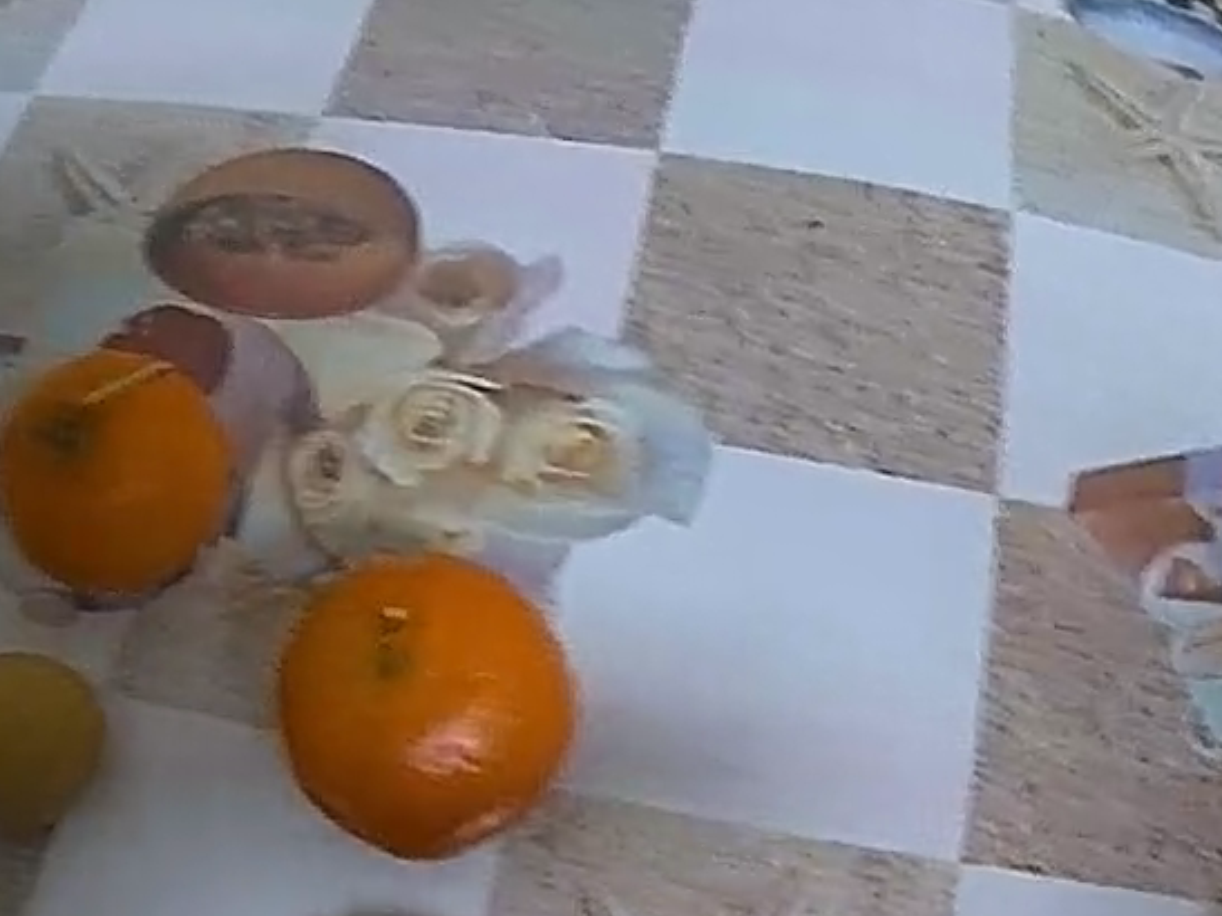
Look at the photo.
The real width of the large orange at <418, 678> is roughly 0.038 m.
Measured from the camera, the large orange at <418, 678> is 0.171 m away.
